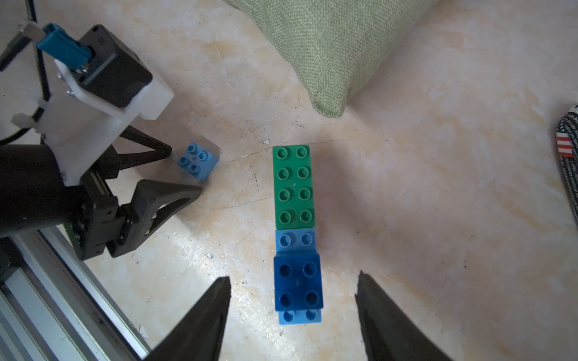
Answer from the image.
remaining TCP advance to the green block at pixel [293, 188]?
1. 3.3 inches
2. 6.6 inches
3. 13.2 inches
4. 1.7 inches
1
